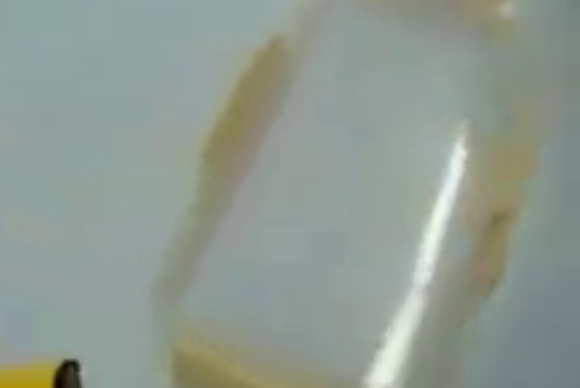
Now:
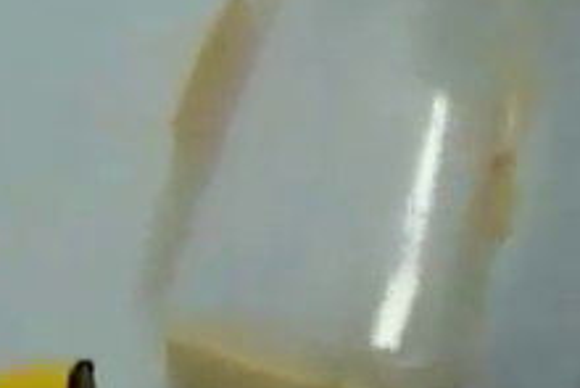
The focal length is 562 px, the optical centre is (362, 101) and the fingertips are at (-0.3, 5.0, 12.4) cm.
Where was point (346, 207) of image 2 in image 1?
[357, 248]
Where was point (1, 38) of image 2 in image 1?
[43, 43]
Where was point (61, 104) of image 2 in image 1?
[97, 116]
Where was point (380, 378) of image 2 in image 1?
out of view
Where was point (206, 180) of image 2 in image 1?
[227, 208]
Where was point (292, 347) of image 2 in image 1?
[289, 369]
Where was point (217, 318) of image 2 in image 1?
[221, 335]
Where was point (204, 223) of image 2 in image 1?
[222, 246]
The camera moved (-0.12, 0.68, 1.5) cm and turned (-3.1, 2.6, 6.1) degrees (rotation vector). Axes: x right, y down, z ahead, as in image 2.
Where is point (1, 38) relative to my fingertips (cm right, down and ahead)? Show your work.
Match in image 1: (43, 43)
Lens distortion: too large to triangulate
Depth by eye ≈ 23.0 cm
Right of the camera ≈ -17.5 cm
Down from the camera ≈ -3.1 cm
Offset = (right, down, depth) - fingertips = (-17.5, -3.1, 23.0) - (-0.3, 5.0, 12.4) = (-17.2, -8.1, 10.6) cm
Would closing now pinch that exact spot? no
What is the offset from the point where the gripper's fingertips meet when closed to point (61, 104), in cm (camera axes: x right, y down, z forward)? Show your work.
Match in image 1: (97, 116)
Lens distortion: too large to triangulate
Depth by eye ≈ 20.8 cm
Right of the camera ≈ -12.4 cm
Down from the camera ≈ 0.1 cm
Offset = (right, down, depth) - fingertips = (-12.4, 0.1, 20.8) - (-0.3, 5.0, 12.4) = (-12.1, -4.9, 8.4) cm
Would closing now pinch that exact spot? no
